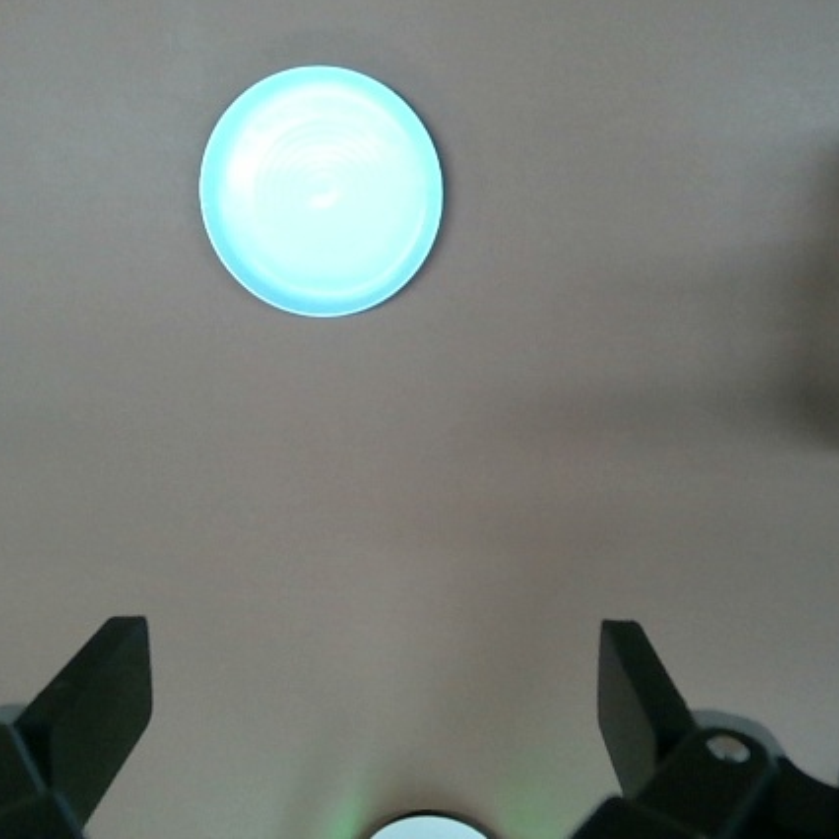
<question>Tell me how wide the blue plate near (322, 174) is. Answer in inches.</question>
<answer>7.2 inches or so.</answer>
